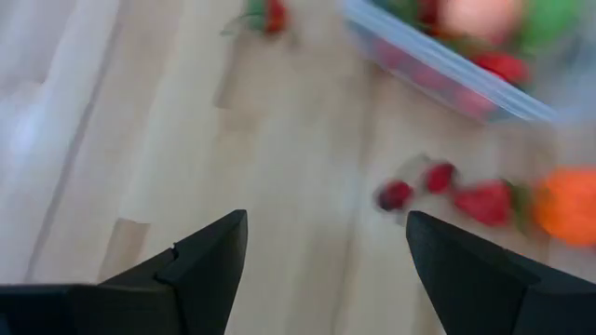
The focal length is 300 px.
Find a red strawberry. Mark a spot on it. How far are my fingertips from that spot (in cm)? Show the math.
Where the fingertips would meet: at (328, 223), depth ≈ 11.0 cm
Red strawberry: at (482, 200), depth ≈ 19.9 cm
Ahead = object depth - fingertip depth = 19.9 - 11.0 = 8.9 cm
Right of the fingertips ≈ 11.1 cm
Down from the fingertips ≈ 0.1 cm
Distance = sqrt(ahead^2 + right^2 + down^2) = sqrt(8.9^2 + 11.1^2 + 0.1^2) = 14.2 cm
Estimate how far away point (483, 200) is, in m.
0.198
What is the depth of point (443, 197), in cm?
21.9
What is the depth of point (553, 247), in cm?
21.4
